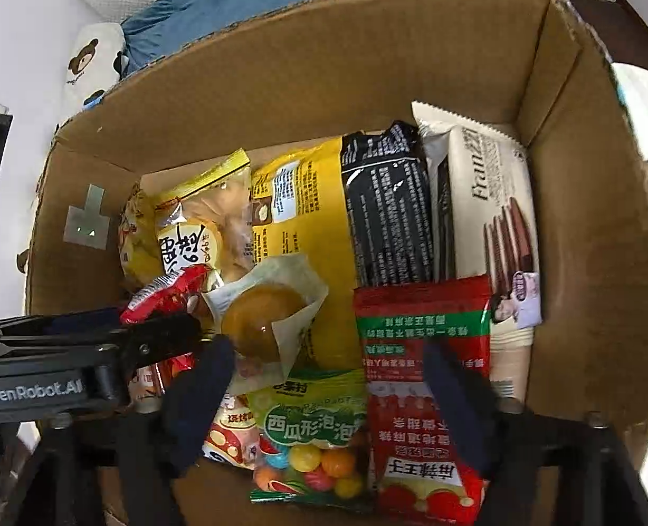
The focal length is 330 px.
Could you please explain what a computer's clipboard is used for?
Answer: It temporarily holds copied or cut content so that it can be pasted elsewhere.
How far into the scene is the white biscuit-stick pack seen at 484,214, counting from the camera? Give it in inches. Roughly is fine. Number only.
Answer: 5
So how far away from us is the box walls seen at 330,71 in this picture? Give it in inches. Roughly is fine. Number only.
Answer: 6
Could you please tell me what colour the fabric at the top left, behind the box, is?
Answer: Blue
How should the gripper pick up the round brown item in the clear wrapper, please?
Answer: Gently, without squashing it
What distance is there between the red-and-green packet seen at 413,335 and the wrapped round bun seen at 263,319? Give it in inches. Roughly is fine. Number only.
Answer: 3
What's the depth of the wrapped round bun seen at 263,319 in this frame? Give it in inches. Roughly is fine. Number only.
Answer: 6
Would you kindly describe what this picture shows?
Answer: A robot gripper with dark fingers reaches over an open cardboard box holding an assortment of packaged snacks.
